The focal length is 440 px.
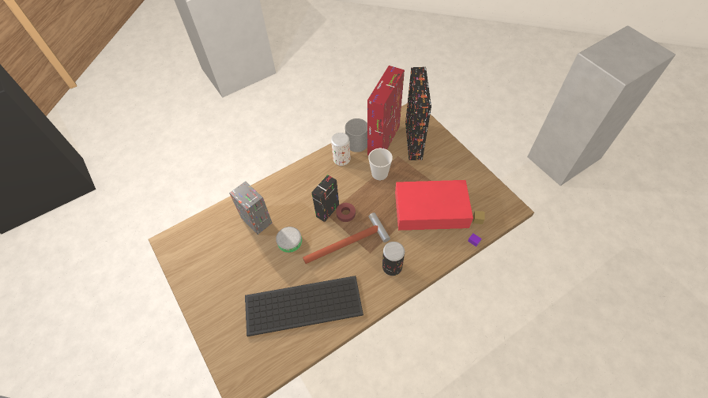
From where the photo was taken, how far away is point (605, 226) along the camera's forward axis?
2.445 meters

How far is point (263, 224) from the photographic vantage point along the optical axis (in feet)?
4.980

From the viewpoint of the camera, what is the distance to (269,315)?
1358 millimetres

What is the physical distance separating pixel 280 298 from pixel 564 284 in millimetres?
1587

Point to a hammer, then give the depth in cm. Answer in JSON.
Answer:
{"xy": [351, 239], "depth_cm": 148.4}

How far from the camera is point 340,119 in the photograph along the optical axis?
2.928 metres

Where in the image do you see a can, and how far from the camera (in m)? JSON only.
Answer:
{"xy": [340, 148], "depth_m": 1.594}

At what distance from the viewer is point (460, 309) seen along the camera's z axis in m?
2.212

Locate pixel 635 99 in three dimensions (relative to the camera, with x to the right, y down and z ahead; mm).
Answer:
(1401, -493, 2197)

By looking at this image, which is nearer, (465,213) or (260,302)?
(260,302)

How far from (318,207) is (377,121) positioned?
14.14 inches

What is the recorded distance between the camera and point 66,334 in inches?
86.53

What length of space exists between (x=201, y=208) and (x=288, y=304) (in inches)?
55.52

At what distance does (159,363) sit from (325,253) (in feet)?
3.990

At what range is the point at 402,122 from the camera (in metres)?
1.796

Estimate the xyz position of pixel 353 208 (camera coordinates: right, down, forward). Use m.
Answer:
(-0.001, 0.035, 1.556)

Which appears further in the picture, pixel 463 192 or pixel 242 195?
pixel 463 192

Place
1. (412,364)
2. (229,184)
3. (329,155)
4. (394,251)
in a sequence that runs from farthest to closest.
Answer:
(229,184) > (412,364) > (329,155) > (394,251)

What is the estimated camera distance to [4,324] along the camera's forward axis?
223.5cm
